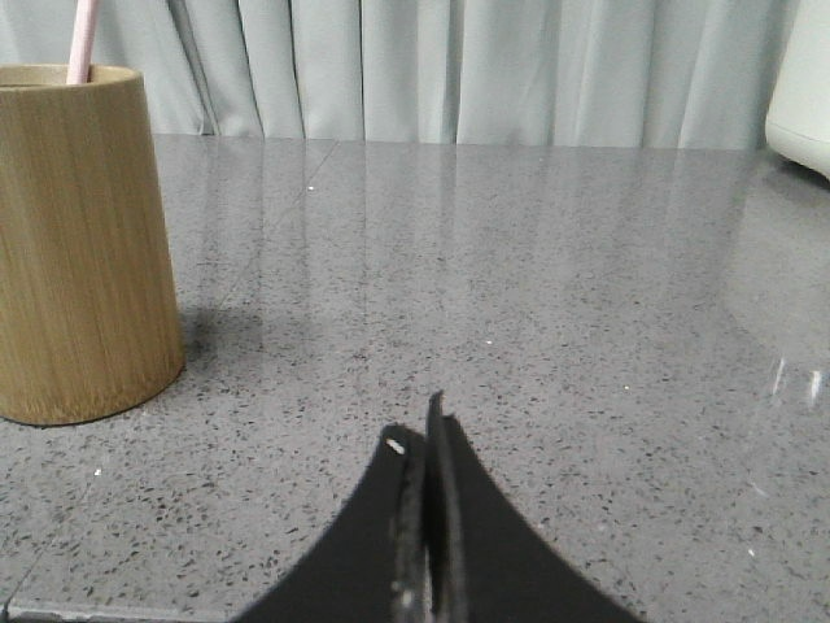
(1) Which side of the frame should the arm head for if it wants to avoid the bamboo holder seen at (91, 331): left or right?
Solution: right
(2) Suppose someone pokes the bamboo holder seen at (91, 331) so it slides right in the picture; does it go toward the centre or away from the centre of the frame?
Solution: toward the centre
